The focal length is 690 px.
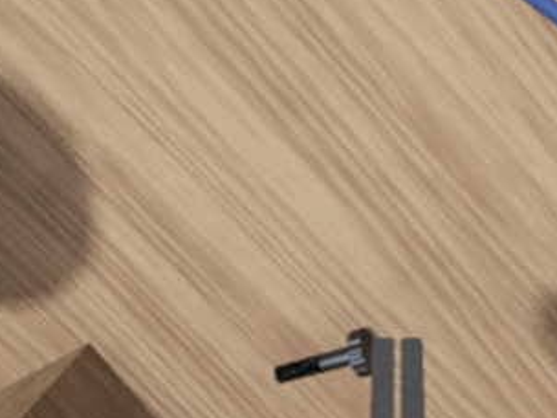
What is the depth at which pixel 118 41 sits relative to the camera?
7.87 inches

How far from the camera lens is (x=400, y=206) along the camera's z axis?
0.196 meters

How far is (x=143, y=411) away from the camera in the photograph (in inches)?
10.11

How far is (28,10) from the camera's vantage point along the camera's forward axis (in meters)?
0.204

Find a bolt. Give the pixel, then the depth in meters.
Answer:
[332,360], 0.215 meters

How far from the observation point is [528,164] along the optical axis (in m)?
0.180
